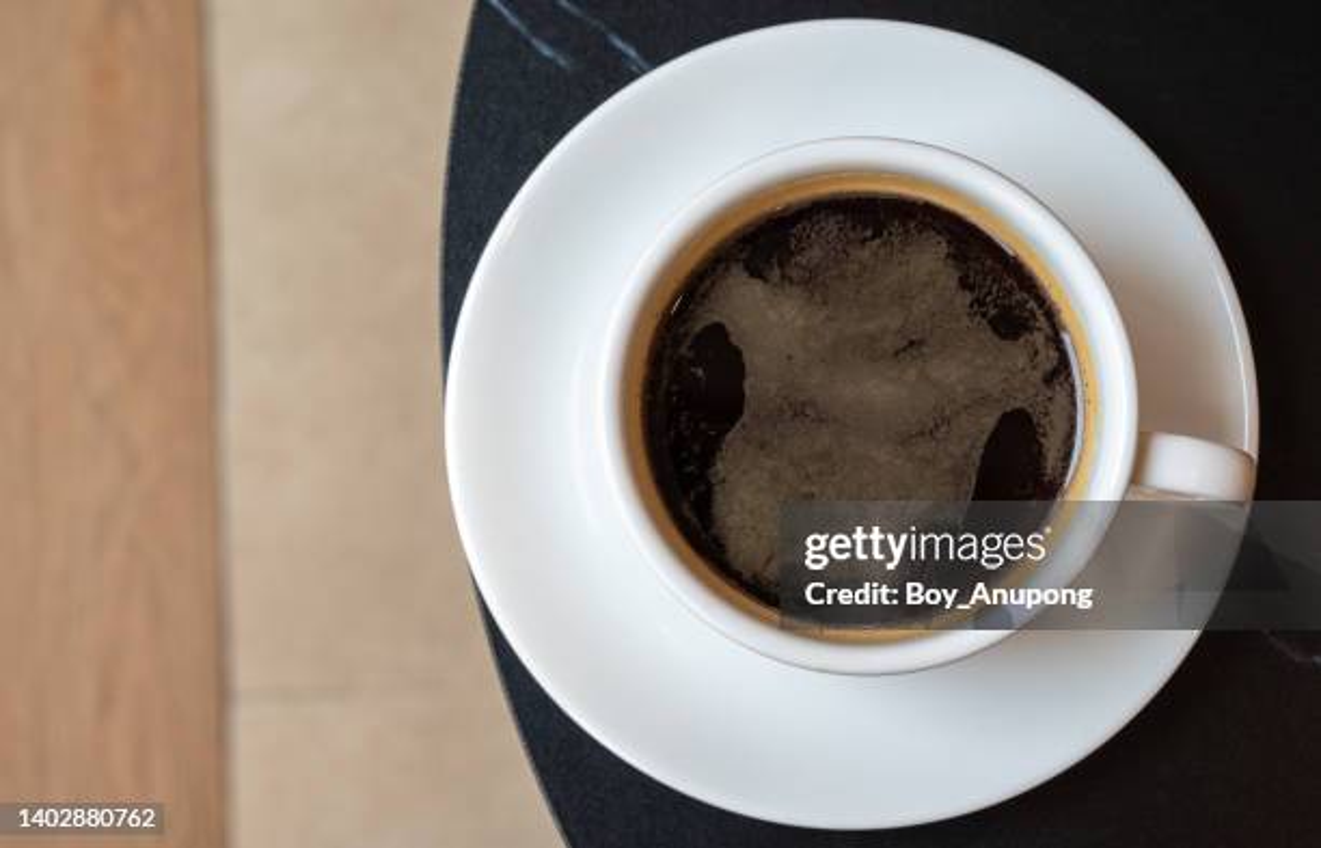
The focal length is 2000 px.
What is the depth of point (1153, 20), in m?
0.385
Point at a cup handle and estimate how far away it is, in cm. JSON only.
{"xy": [1192, 469], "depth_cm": 33.2}
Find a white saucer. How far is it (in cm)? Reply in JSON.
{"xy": [583, 540], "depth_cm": 36.9}
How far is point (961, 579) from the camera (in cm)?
36.9
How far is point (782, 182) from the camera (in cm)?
35.0
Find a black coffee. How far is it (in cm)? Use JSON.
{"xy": [851, 376], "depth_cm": 36.9}
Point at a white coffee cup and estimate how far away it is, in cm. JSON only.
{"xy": [1030, 242], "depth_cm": 35.5}
